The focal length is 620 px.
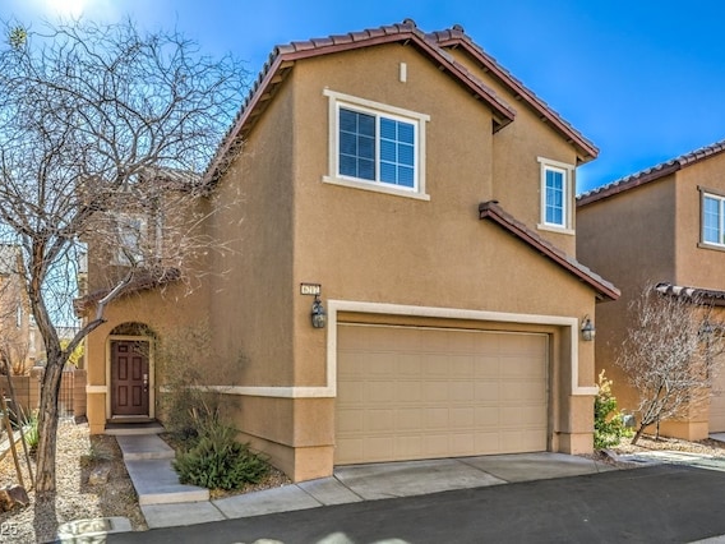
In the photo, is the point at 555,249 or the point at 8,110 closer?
the point at 8,110

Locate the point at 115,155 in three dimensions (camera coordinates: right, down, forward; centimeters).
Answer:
(-384, -182, 965)

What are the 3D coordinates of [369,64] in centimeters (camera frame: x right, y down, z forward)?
(13, -375, 1128)

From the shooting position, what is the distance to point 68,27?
959 cm

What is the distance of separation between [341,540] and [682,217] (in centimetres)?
1345

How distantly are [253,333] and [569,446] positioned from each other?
672 cm

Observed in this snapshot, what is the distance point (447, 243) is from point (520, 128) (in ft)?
16.9

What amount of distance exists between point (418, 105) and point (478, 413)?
19.7ft

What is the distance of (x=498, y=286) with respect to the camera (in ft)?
39.8

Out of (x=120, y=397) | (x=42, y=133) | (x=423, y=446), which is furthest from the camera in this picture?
(x=120, y=397)

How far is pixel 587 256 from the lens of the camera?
19.0 metres

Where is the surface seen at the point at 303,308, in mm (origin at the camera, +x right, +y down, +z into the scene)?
(-969, 593, 10159)

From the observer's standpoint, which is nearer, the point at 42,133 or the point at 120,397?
the point at 42,133

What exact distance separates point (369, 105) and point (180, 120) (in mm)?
3311

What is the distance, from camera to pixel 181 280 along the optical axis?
48.9ft

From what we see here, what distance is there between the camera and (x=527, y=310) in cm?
1243

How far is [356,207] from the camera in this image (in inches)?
428

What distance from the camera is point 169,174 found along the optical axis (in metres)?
10.6

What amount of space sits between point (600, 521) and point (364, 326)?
15.8 ft

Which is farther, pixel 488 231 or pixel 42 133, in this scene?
pixel 488 231

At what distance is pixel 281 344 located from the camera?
34.6 ft

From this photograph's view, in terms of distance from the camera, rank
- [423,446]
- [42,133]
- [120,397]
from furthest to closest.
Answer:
[120,397] → [423,446] → [42,133]

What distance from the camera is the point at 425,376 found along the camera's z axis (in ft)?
38.4
